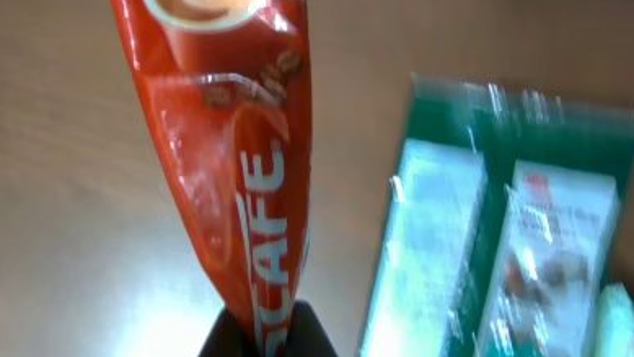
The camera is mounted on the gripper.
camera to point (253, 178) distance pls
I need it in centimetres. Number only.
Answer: 7.5
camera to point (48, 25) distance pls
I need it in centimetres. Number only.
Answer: 36.8
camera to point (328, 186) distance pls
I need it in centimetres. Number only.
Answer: 37.2
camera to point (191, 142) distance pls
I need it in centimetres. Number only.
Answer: 7.5
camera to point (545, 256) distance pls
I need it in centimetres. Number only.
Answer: 35.2
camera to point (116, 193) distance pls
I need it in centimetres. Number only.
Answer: 37.7
